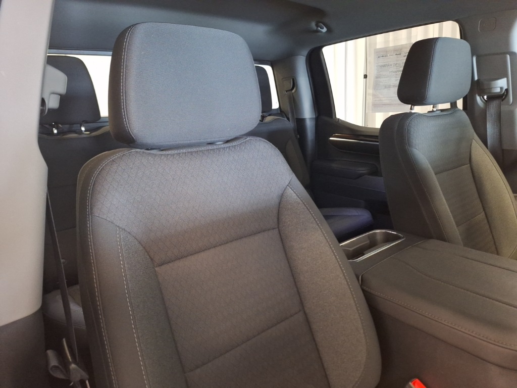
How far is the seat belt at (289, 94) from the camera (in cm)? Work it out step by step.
Edge pixels: (292, 77), (297, 139)
Real size ~ 35.3 cm
Size in pixels = sqrt((297 - 292)**2 + (139 - 77)**2) = 62 px
Focal length ~ 340 px
Depth = focal length * real size / size in pixels = 340 * 35.3 / 62 = 193.6 cm
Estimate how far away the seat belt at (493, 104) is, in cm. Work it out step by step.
Edge pixels: (493, 78), (499, 166)
Real size ~ 31.3 cm
Size in pixels = sqrt((499 - 493)**2 + (166 - 78)**2) = 88 px
Depth = focal length * real size / size in pixels = 340 * 31.3 / 88 = 120.9 cm
